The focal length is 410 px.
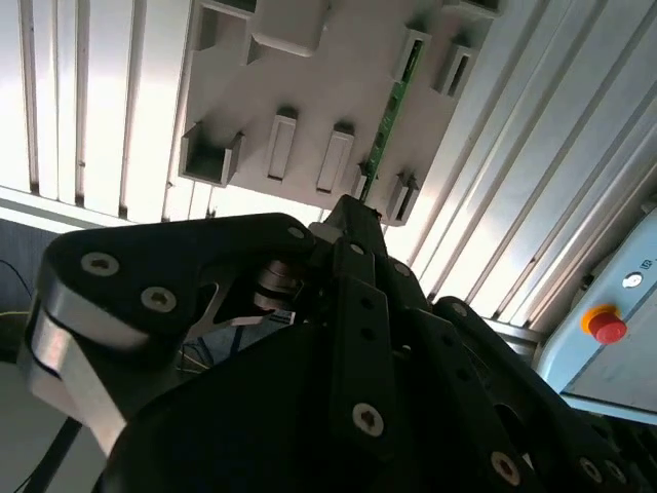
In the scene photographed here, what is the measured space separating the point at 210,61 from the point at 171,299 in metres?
0.280

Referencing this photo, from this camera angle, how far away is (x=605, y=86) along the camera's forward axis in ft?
1.050

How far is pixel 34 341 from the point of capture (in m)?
0.079

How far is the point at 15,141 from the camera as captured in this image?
34.6cm

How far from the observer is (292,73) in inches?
12.22

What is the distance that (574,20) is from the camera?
0.974ft

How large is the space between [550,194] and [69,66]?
0.420 metres

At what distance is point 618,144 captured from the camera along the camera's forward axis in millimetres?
344

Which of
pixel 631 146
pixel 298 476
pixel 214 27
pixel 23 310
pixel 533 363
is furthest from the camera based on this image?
pixel 23 310

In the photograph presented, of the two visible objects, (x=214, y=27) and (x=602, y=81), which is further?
(x=602, y=81)

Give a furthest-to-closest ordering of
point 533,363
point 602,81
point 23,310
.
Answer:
point 23,310 > point 533,363 > point 602,81

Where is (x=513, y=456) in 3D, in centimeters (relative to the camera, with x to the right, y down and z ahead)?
(3.3, 3.7, 7.1)

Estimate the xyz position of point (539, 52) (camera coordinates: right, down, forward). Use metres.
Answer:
(0.163, -0.146, 0.308)

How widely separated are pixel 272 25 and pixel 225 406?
0.530 feet

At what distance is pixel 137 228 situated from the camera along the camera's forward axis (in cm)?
8.8

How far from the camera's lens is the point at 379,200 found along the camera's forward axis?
1.193ft

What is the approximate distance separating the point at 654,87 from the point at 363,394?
38.7 centimetres

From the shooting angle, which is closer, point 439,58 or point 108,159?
point 439,58

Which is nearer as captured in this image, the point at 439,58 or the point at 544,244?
the point at 439,58

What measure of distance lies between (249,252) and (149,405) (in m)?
0.047

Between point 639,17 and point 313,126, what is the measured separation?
25.3 centimetres

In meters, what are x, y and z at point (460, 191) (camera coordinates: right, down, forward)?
(0.121, -0.047, 0.369)

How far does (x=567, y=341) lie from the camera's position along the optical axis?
0.407 metres
